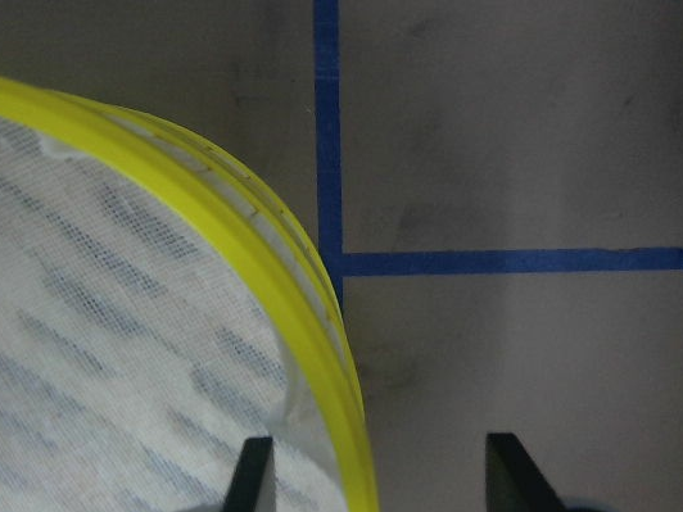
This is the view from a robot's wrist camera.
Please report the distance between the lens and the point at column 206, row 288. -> Depth: 0.163 m.
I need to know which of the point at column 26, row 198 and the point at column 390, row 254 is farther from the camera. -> The point at column 390, row 254 is further.
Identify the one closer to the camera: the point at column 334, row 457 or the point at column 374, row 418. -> The point at column 334, row 457, by the look of it.
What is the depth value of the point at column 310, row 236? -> The point at column 310, row 236 sits about 0.250 m away.
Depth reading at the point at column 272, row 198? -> The camera is 0.236 m from the point at column 272, row 198.
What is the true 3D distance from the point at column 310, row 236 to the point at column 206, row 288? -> Roughly 0.092 m in a straight line.
